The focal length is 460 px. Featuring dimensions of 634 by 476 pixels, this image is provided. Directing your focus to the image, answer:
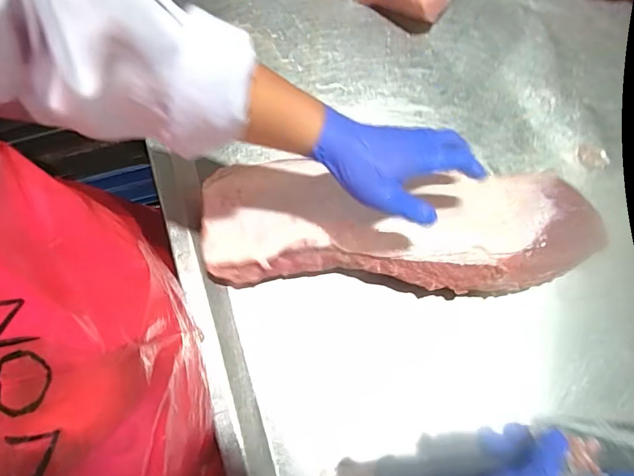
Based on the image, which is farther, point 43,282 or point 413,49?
point 413,49

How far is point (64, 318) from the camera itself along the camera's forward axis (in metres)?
0.26

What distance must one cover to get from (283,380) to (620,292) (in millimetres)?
411

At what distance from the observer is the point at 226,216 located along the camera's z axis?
52.0cm

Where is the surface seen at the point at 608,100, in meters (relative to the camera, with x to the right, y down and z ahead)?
(0.389, -0.184, 0.620)

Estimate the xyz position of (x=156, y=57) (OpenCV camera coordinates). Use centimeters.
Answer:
(-10.9, -12.3, 31.6)

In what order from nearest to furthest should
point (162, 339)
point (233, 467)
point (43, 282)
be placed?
point (43, 282), point (162, 339), point (233, 467)

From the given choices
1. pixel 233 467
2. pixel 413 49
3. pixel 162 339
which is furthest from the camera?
pixel 413 49

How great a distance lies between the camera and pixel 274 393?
0.54 meters

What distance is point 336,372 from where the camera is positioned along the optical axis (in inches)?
21.71

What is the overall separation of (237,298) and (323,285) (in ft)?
0.34

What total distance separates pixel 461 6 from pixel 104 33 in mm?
537

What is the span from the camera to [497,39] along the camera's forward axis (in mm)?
646

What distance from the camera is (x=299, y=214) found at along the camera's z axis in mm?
515

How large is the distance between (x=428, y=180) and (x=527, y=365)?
24.2 centimetres

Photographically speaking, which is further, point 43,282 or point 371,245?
point 371,245

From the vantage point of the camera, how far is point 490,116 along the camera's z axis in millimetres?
620

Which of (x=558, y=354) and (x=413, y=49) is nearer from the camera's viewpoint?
(x=558, y=354)

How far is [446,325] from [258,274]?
23.0cm

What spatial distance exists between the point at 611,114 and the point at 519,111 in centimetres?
11.9

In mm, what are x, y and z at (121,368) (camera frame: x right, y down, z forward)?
(-125, 83, 295)

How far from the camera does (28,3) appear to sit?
0.882ft

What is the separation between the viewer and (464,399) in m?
0.52
